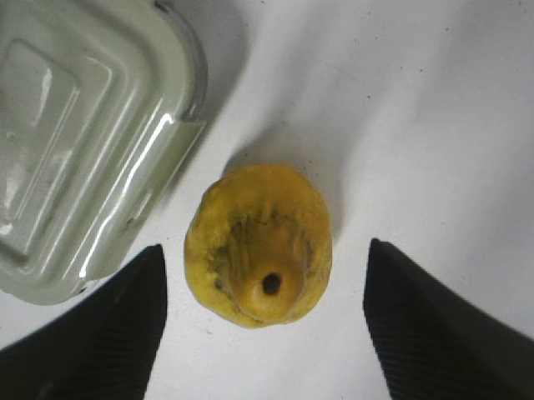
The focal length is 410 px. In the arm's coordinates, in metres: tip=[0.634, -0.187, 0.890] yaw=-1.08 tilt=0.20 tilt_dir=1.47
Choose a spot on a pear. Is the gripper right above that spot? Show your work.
Pear: at (259, 242)
Spot straight below the gripper: (269, 255)
Offset right in the image ≈ -0.005 m
Offset up in the image ≈ 0.001 m
Image right, in the arm's axes = (cos(yaw), sin(yaw)) = (cos(-1.08), sin(-1.08)) = (0.471, -0.882)
Image up, in the arm's axes = (-sin(yaw), cos(yaw)) = (0.882, 0.471)
Move = offset right · image right + offset up · image up = -0.005 · (0.471, -0.882) + 0.001 · (0.882, 0.471) = (-0.001, 0.005) m
Goal = tip + move = (0.634, -0.187) + (-0.001, 0.005) = (0.633, -0.182) m
Length of the move = √((-0.001)² + 0.005²) = 0.005 m
Lined up (within 0.02 m)? 0.005 < 0.02, so yes
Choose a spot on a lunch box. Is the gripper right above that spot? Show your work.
Lunch box: at (76, 125)
Spot straight below the gripper: (269, 255)
Offset right in the image ≈ -0.076 m
Offset up in the image ≈ 0.035 m
Image right, in the arm's axes = (cos(yaw), sin(yaw)) = (cos(-1.08), sin(-1.08)) = (0.471, -0.882)
Image up, in the arm's axes = (-sin(yaw), cos(yaw)) = (0.882, 0.471)
Move = offset right · image right + offset up · image up = -0.076 · (0.471, -0.882) + 0.035 · (0.882, 0.471) = (-0.005, 0.084) m
Goal = tip + move = (0.634, -0.187) + (-0.005, 0.084) = (0.629, -0.103) m
Length of the move = √((-0.005)² + 0.084²) = 0.084 m
Lined up (within 0.02 m)? 0.084 ≥ 0.02, so no
